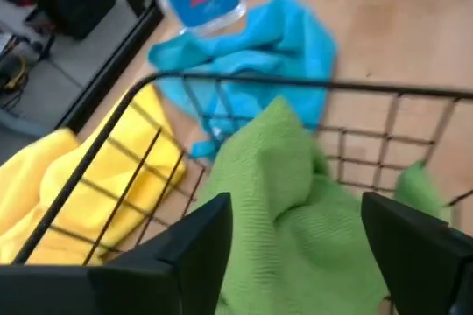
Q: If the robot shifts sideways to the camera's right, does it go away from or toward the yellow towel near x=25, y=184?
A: away from
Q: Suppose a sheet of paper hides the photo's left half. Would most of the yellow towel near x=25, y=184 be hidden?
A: yes
